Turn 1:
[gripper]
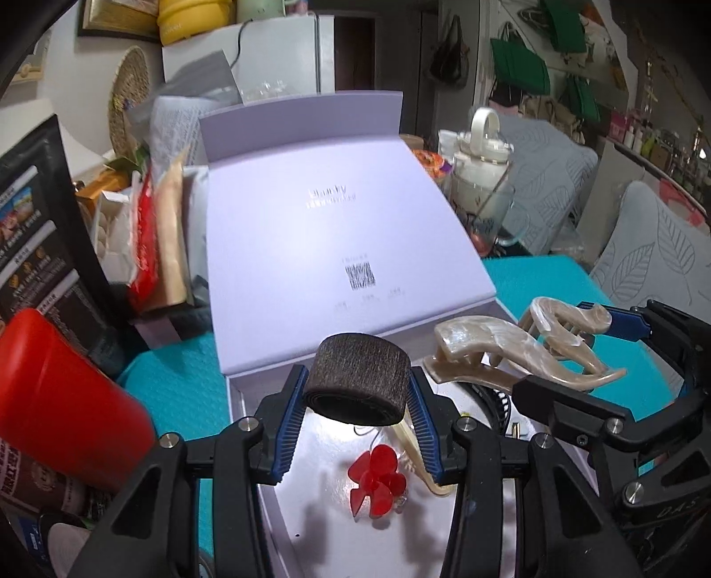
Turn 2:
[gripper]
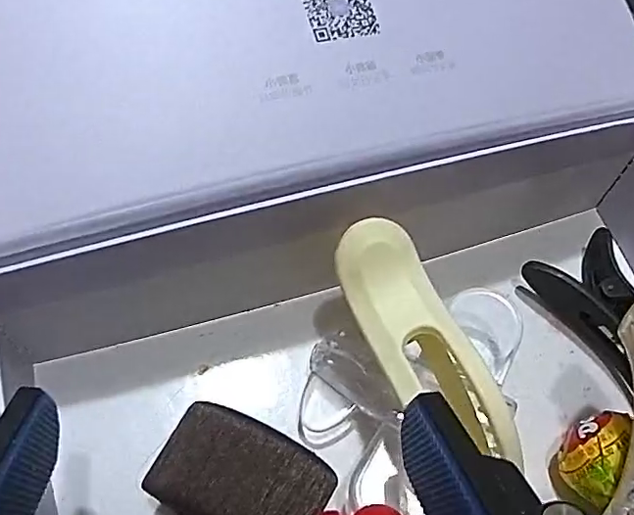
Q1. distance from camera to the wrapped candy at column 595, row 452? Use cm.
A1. 14.9

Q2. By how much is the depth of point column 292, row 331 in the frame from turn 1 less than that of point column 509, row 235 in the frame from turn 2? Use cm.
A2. 2.7

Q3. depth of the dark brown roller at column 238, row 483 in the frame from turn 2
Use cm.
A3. 12.0

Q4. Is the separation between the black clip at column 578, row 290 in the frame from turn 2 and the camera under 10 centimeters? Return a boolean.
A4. false

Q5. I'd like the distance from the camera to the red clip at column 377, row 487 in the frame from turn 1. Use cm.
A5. 14.0

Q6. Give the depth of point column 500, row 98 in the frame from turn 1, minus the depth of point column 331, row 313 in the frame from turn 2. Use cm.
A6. 99.1

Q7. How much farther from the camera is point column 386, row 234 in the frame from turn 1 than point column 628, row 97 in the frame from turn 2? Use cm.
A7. 4.7

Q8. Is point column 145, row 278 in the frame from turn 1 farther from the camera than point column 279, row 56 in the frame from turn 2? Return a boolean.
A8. true

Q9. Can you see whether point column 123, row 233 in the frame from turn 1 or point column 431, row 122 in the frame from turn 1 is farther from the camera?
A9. point column 431, row 122 in the frame from turn 1

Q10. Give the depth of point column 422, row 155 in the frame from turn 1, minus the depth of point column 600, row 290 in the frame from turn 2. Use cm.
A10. 17.7

